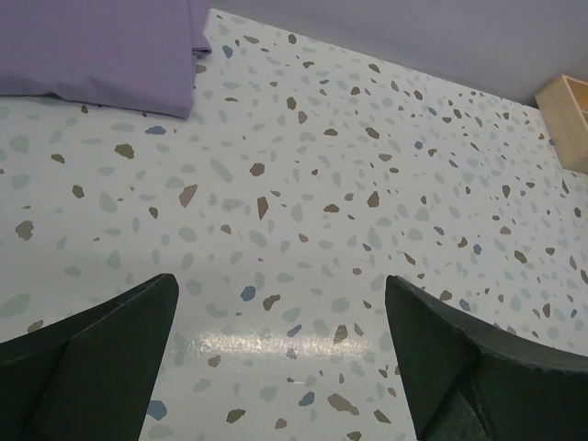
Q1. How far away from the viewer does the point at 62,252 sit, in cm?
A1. 29

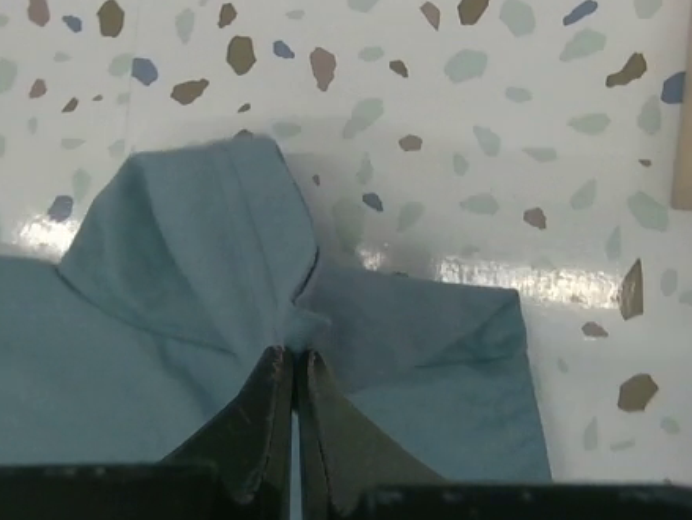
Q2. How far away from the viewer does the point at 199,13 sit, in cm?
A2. 30

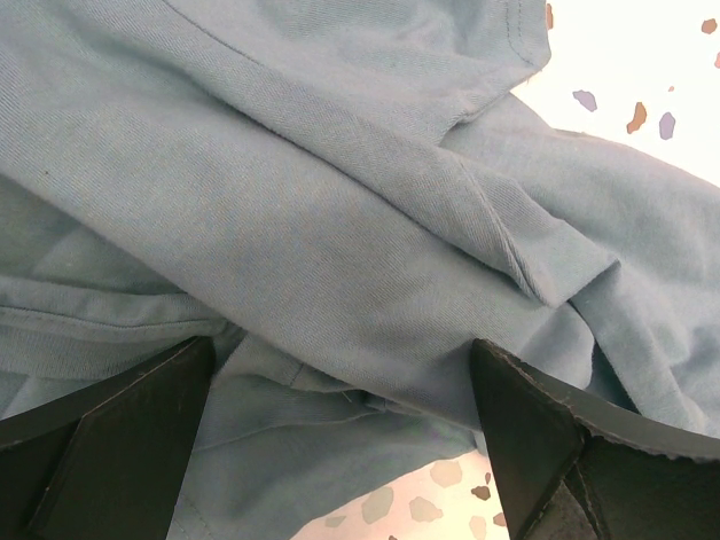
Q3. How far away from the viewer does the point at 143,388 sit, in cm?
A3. 10

